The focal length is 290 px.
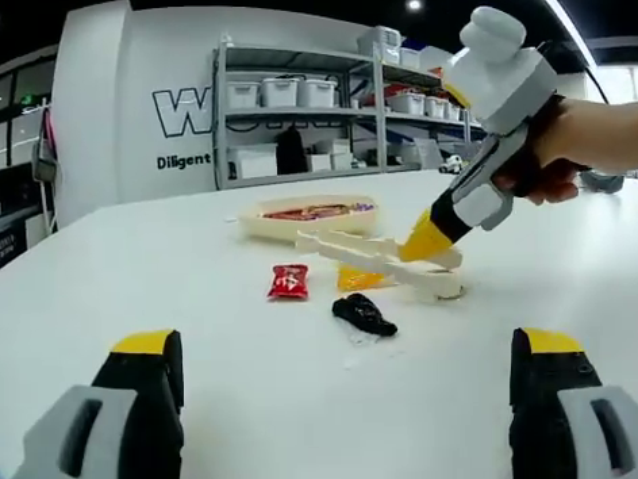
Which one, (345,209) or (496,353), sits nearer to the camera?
(496,353)

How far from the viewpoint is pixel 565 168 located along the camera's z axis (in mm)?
150

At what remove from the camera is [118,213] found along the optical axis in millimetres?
702

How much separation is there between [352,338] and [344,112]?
8.107 feet

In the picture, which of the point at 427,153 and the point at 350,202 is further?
the point at 427,153

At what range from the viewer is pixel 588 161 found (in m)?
0.12

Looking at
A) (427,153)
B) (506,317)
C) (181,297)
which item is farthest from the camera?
(427,153)

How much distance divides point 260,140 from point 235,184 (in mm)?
799

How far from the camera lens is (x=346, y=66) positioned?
2.60 meters

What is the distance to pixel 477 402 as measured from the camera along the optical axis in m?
0.10

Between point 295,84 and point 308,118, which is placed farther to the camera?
point 308,118

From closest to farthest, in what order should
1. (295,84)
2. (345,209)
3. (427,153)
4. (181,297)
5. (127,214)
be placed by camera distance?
(181,297)
(345,209)
(127,214)
(295,84)
(427,153)

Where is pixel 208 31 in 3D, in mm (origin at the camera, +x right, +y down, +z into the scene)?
(-1186, -2031, 2162)

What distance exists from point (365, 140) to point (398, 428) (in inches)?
127.66

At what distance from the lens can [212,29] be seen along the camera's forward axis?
2.17m

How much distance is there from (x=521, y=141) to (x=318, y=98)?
2376mm

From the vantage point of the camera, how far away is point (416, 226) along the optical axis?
0.20 m

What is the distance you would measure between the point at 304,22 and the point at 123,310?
3.46 m

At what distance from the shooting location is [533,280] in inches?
7.59

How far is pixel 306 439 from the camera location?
0.10 metres

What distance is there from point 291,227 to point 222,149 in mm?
1978

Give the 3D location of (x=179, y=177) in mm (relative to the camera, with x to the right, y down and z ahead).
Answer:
(-1331, -541, 2419)

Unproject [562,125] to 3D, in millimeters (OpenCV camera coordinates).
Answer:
(154, -68, 120)
